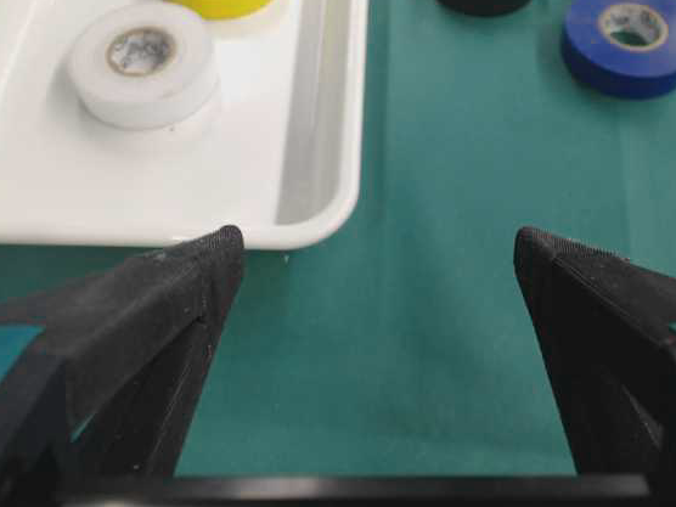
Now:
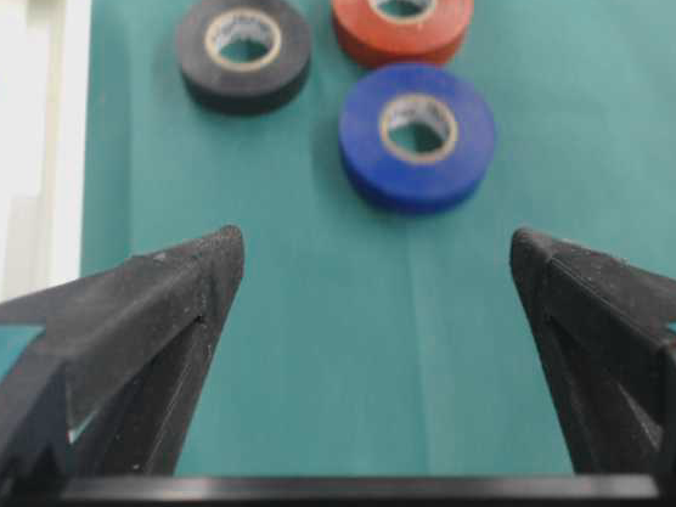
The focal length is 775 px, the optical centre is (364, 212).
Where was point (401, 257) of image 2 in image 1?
[612, 126]
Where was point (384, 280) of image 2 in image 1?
[597, 141]
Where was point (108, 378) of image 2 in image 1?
on the gripper
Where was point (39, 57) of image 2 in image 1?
out of view
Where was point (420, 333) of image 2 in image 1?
[627, 183]
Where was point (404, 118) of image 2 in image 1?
[618, 24]
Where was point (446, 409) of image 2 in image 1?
[649, 240]
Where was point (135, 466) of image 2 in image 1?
on the gripper
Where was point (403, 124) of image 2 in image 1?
[616, 30]
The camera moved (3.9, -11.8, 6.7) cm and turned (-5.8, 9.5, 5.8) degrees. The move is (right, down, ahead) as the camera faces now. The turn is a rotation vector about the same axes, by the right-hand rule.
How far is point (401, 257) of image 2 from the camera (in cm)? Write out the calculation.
Match in image 1: (612, 126)
Lens distortion: small
With the camera's turn undone = (612, 126) rotated by (5.8, -9.5, -5.8) degrees = (466, 32)
Disparity in y = 32 − 257 = -225 px
Pixels from centre = 32 − 212 = -180 px
Depth = (focal length × move down − pixels from centre × move ahead) / disparity = (775 × (-11.8) − (-180) × 6.7) / (-225) = (-9145 − (-1206)) / (-225) = -7939 / (-225) = 35.3 cm
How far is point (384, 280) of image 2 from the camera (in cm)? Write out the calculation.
Match in image 1: (597, 141)
Lens distortion: small
With the camera's turn undone = (597, 141) rotated by (5.8, -9.5, -5.8) degrees = (453, 48)
Disparity in y = 48 − 280 = -232 px
Pixels from centre = 48 − 212 = -164 px
Depth = (focal length × move down − pixels from centre × move ahead) / disparity = (775 × (-11.8) − (-164) × 6.7) / (-232) = (-9145 − (-1098.8)) / (-232) = -8046.2 / (-232) = 34.7 cm
